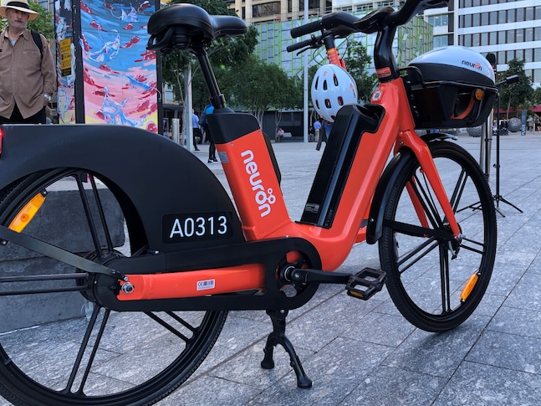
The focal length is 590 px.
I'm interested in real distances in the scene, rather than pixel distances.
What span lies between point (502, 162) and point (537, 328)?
13.0 m

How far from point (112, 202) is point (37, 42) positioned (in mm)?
2143

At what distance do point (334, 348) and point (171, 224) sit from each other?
4.16 ft

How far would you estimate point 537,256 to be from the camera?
468 cm

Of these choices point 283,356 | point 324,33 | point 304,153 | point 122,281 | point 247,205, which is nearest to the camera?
point 122,281

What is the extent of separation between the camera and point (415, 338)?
2.99 m

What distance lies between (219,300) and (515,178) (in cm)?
1006

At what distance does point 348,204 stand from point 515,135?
56.3 m

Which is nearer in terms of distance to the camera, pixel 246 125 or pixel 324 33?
pixel 246 125

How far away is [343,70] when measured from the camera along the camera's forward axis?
5.07 m

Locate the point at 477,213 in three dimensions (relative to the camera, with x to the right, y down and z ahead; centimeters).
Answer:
(142, 7, 407)

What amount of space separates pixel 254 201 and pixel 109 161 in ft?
2.04

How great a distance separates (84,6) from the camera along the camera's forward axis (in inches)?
240

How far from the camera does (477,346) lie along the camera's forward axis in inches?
113

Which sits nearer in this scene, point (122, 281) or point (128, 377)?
point (122, 281)

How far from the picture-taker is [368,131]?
266cm

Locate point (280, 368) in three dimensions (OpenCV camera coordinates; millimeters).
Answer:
(45, 740, 2630)

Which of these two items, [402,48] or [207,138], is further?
[402,48]

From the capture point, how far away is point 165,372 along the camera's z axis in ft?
7.04

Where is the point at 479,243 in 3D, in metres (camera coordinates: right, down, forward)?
(1.15, 0.22, 3.26)

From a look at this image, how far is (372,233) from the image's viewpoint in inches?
102

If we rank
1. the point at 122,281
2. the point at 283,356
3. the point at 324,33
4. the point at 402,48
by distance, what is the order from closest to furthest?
the point at 122,281
the point at 283,356
the point at 324,33
the point at 402,48

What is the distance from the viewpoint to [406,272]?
422 cm
